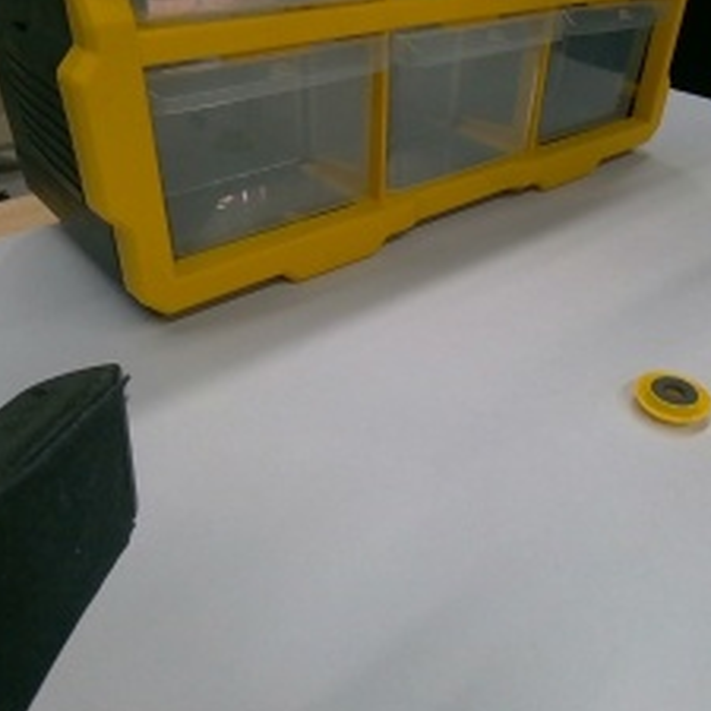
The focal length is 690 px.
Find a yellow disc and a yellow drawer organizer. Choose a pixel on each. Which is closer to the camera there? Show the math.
Yellow disc: at (671, 396), depth ≈ 26.5 cm
Yellow drawer organizer: at (257, 115), depth ≈ 29.4 cm
Depths: 26.5 < 29.4
Closer: yellow disc
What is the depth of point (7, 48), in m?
0.308
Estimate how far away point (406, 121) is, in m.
0.351
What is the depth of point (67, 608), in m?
0.073
